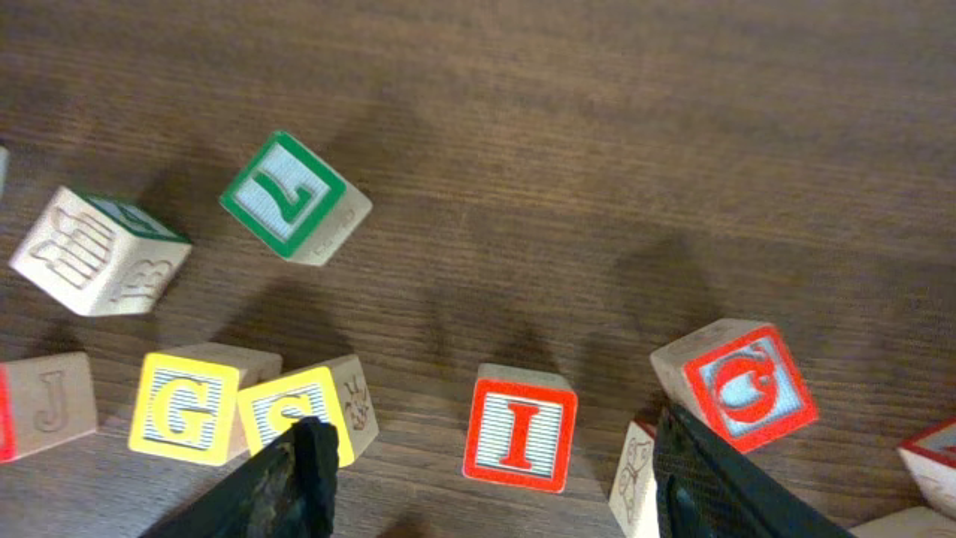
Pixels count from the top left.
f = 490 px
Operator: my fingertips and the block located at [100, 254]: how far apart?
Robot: 13.6 centimeters
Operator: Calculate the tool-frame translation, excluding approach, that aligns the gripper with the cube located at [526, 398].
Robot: right: 1.5 centimeters, down: 2.4 centimeters
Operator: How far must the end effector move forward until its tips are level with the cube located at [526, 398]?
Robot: 4.0 centimeters
